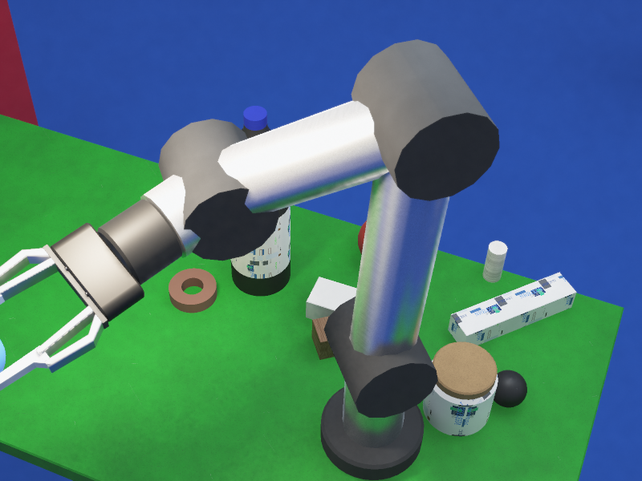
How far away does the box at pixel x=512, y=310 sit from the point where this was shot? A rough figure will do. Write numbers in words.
one hundred thirty-nine centimetres
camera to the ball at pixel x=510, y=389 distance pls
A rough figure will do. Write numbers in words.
one hundred twenty-nine centimetres
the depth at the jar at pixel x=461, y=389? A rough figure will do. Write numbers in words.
one hundred twenty-three centimetres
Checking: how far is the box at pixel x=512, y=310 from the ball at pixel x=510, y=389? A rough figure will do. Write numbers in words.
fourteen centimetres
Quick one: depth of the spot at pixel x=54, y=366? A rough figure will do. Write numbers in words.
ninety-three centimetres
